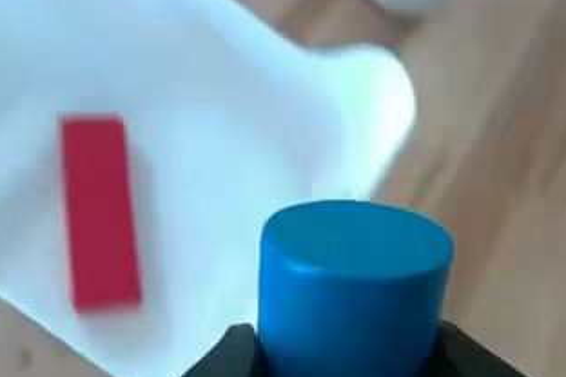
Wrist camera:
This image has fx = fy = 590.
Question: Switching this landscape shot to portrait by rotating it 90 degrees to the right, is the red bar above or below the blue cylinder @ x=341, y=357?
Answer: above

Question: If a robot cleared objects in order of distance from the camera, nearest first, would the blue cylinder @ x=341, y=357 be cleared before the red bar?
Answer: yes

Question: If the photo is rotated 180 degrees, on which side of the blue cylinder @ x=341, y=357 does the red bar appear, left or right?
Answer: right

Question: Taking the top-left corner as the origin, which would have the maximum y pixel coordinate, the blue cylinder @ x=341, y=357 or the red bar?
Answer: the blue cylinder

